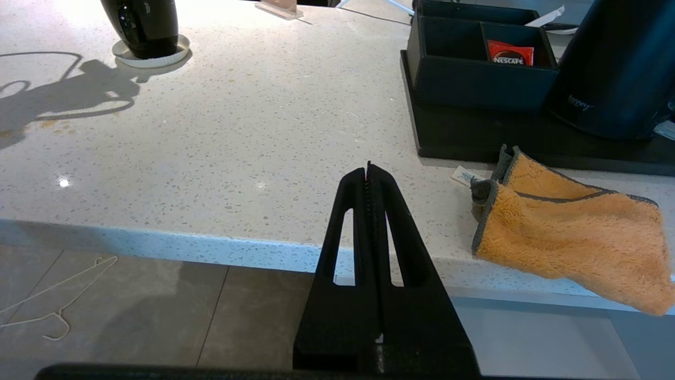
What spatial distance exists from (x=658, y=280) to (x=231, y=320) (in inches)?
40.12

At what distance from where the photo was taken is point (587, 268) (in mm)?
251

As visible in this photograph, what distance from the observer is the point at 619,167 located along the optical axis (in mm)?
352

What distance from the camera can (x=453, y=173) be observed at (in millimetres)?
333

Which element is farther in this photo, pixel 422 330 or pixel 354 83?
pixel 354 83

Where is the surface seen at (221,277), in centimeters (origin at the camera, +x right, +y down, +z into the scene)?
(-38.6, 28.4, 112.0)

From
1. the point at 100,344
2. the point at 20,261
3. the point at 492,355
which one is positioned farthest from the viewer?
the point at 20,261

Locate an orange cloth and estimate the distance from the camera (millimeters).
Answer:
(572, 233), 259 millimeters

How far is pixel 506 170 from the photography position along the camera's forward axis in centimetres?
32.2

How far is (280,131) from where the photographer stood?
1.220 ft

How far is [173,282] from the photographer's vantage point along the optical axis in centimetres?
110.4

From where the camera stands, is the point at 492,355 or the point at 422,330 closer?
the point at 422,330

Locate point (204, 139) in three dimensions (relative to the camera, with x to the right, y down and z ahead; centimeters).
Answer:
(-14.1, -5.5, 35.7)

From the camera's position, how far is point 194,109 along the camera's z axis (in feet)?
1.294

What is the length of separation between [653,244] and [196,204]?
0.372m

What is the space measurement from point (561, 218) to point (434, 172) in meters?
0.113

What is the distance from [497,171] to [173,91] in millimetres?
385

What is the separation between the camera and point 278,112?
1.307 feet
